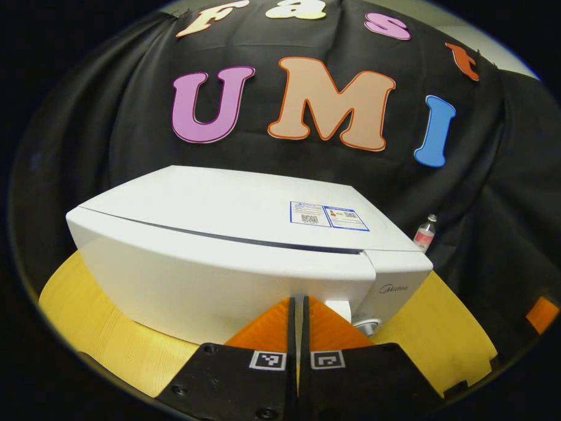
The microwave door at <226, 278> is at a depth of 12.4 centimeters.
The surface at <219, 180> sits 28.0 centimeters from the camera.
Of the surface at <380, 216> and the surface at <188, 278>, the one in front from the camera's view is the surface at <188, 278>.
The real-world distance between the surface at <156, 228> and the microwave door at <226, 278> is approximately 7.7 centimeters.
